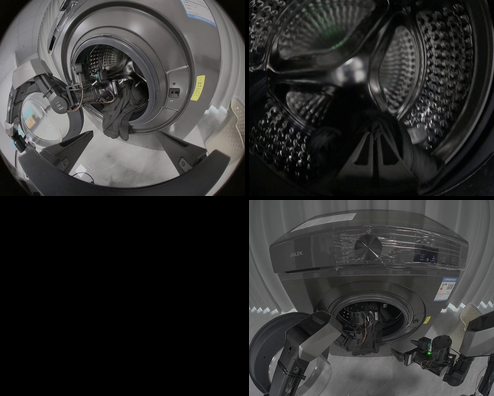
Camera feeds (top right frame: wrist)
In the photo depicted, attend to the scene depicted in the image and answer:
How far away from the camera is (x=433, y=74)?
0.751 feet

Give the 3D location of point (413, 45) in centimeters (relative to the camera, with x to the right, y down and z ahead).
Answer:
(14.9, -18.2, 25.3)

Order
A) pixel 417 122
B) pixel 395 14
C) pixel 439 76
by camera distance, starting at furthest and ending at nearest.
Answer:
pixel 417 122 > pixel 439 76 > pixel 395 14

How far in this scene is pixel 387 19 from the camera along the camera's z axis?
0.165 m

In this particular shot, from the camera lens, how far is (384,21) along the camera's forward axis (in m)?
0.166

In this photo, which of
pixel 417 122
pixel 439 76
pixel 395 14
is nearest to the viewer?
pixel 395 14

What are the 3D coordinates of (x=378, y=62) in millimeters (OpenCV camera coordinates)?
(17, -89, 205)

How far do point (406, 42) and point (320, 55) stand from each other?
0.919 ft

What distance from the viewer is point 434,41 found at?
0.174 metres

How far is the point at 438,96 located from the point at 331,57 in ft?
1.004

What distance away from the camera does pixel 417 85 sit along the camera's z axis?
297 millimetres

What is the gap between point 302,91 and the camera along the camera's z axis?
0.184m

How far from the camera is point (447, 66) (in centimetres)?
17.5

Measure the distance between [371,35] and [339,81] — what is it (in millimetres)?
134

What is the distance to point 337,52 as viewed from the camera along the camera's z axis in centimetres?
16.7

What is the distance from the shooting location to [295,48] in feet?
0.458

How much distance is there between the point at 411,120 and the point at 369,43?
11.11 inches

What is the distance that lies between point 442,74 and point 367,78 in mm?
213

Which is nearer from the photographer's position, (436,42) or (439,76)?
(436,42)

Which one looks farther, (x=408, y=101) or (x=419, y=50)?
(x=408, y=101)

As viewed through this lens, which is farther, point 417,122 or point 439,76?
point 417,122

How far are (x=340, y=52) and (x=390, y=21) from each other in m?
0.153

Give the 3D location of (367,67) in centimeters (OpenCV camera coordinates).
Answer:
(-0.9, -7.1, 19.4)
